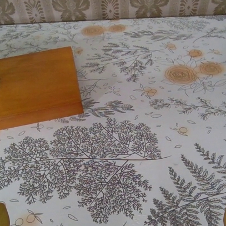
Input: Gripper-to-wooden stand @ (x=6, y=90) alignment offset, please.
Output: 12 cm to the left; 1 cm up
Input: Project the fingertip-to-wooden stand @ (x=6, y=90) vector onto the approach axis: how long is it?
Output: approximately 18 cm
